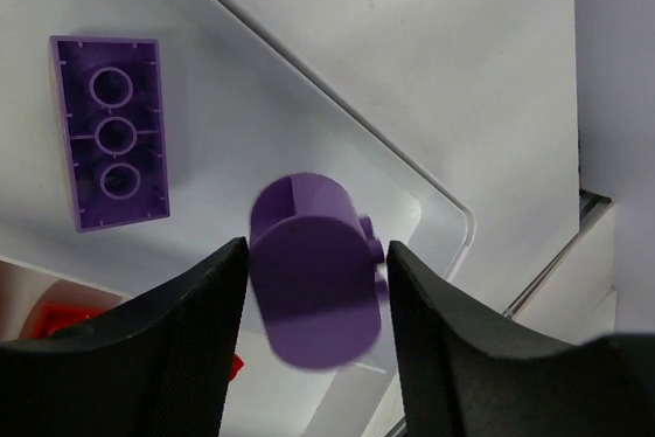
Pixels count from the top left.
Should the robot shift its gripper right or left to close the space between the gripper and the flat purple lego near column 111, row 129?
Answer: left
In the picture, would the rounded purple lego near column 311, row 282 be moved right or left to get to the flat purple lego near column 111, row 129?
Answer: left
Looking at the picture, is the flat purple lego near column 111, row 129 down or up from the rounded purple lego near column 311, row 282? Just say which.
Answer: up
